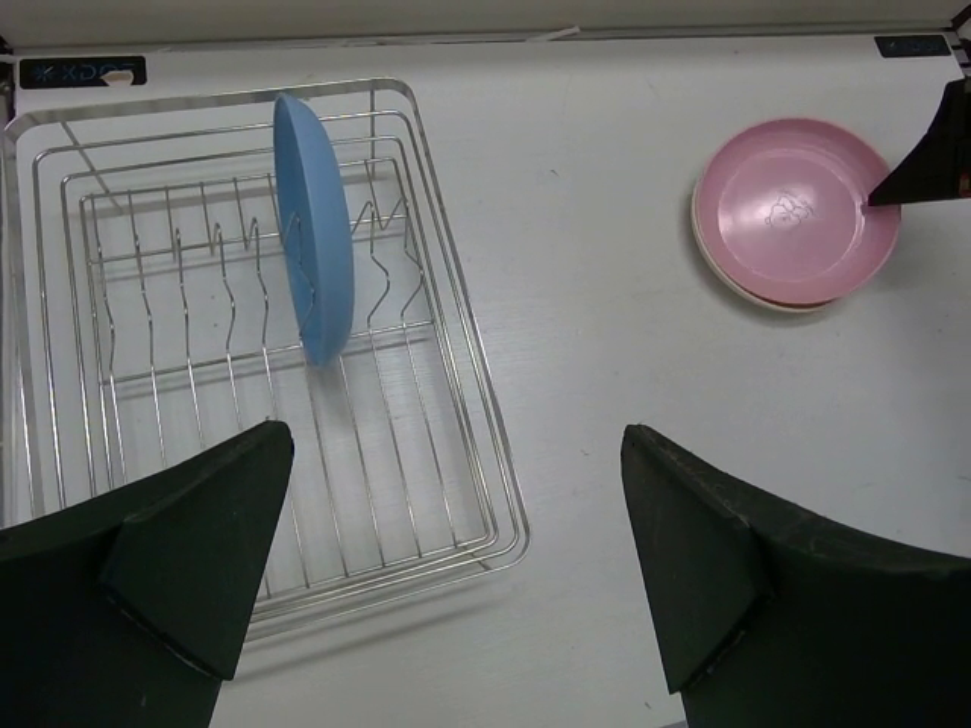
Query: Is the gap between the fingertips and the blue plate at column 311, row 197 smaller than 50 centimeters? True or false?
Result: true
